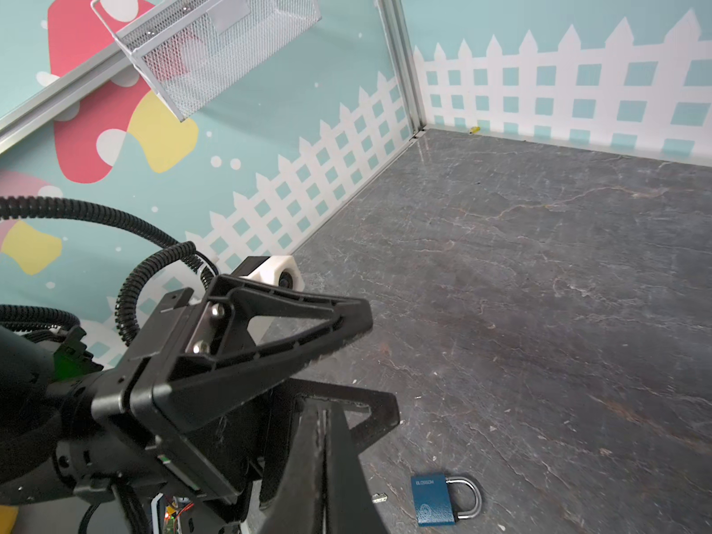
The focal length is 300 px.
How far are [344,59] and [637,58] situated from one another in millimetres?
468

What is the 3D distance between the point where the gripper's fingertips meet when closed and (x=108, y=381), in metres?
0.08

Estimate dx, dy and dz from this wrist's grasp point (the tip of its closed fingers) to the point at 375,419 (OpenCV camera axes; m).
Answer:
(0.020, 0.025, 0.060)

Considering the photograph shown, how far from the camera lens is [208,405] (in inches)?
3.97

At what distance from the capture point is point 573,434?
1.028ft

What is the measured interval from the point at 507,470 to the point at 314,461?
1.049ft

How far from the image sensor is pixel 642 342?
0.34 m

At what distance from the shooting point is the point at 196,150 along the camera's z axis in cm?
51.5

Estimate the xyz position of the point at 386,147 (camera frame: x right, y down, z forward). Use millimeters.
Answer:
(77, -294, 786)

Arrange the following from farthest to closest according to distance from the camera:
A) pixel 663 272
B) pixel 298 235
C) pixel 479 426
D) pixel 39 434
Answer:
pixel 298 235 → pixel 663 272 → pixel 479 426 → pixel 39 434

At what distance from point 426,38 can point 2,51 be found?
2.307 feet

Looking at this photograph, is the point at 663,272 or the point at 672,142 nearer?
the point at 663,272

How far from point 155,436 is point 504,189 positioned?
56.2 centimetres

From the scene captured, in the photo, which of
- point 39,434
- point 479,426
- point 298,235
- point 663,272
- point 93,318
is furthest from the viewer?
point 298,235

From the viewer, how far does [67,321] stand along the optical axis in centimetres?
16.4

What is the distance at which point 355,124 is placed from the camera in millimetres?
699

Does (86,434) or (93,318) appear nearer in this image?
(86,434)

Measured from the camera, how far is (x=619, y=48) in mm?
443

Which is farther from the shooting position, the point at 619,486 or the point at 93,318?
the point at 93,318

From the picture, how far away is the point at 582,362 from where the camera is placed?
34.7 cm

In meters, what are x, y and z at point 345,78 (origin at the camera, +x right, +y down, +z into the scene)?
(-0.026, -0.385, 0.638)

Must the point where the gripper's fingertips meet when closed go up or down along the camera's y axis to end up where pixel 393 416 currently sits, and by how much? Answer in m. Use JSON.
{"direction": "down", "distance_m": 0.023}

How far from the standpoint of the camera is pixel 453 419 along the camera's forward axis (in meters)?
0.35

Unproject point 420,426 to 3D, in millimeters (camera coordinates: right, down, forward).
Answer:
(72, 171, 359)

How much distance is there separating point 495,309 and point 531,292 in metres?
0.05

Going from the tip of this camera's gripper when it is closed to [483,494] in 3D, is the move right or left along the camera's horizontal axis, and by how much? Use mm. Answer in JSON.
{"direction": "right", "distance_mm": 131}

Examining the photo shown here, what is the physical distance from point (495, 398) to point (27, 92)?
27.64 inches
